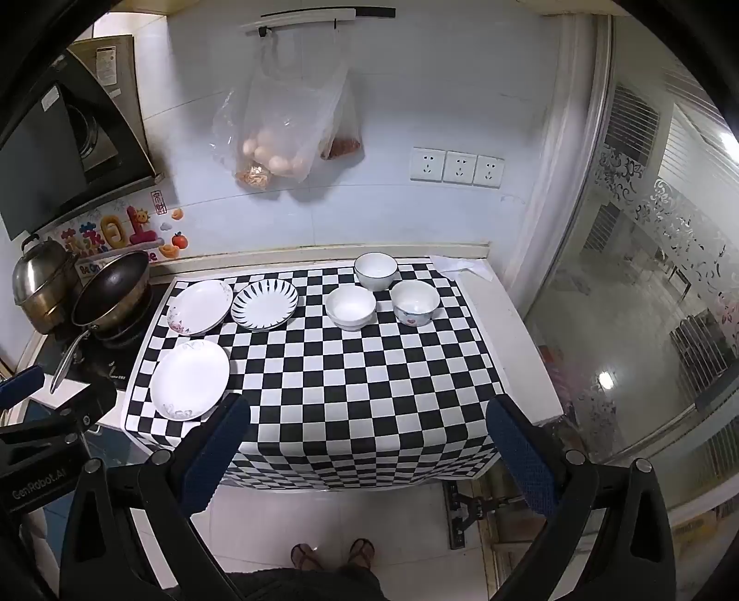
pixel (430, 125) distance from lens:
62.2cm.
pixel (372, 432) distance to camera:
52.8cm.
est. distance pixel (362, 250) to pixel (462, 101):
55.0cm.
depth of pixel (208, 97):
49.2cm.
